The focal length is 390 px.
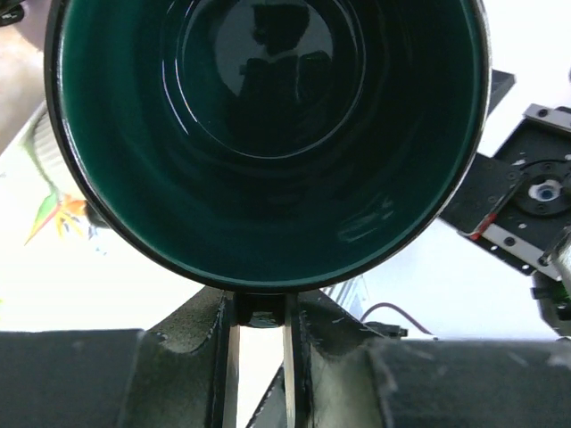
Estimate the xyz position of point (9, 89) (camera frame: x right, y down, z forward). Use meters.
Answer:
(-0.213, -0.096, 0.281)

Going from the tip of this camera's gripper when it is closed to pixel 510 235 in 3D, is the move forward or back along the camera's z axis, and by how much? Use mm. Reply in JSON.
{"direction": "forward", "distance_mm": 86}

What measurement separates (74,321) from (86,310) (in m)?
0.013

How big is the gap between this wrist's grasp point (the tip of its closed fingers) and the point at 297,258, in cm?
4.1

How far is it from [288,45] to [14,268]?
250mm

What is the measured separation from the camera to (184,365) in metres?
0.051

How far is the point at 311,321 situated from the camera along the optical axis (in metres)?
0.087

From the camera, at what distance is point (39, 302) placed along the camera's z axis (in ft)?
0.897

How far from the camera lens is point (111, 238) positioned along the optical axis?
1.102ft

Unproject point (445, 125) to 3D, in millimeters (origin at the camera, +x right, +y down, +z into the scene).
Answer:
(40, -22, 100)

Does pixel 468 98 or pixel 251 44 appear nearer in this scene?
pixel 468 98

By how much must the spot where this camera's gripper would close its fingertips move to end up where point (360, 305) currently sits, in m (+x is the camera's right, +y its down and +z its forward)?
(0.179, 0.188, 0.737)

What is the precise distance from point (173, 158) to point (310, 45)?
0.210 feet

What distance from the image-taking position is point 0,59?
0.916 ft

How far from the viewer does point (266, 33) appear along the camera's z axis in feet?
0.455

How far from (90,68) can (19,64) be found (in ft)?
0.873

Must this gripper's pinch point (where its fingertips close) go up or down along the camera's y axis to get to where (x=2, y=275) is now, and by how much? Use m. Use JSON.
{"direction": "down", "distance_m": 0.023}

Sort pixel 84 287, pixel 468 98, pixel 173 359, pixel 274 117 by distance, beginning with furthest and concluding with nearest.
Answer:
pixel 84 287
pixel 274 117
pixel 468 98
pixel 173 359

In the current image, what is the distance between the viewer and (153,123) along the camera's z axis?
124 mm

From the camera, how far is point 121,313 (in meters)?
0.334

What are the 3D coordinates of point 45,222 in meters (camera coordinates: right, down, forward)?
(-0.186, 0.007, 0.287)

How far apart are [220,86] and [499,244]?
19.0cm

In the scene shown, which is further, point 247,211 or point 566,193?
point 566,193

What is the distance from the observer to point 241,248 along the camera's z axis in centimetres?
11.4

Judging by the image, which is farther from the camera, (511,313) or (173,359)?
(511,313)

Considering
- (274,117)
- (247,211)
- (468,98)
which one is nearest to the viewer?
(468,98)

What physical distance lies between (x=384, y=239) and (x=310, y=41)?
8.1 cm
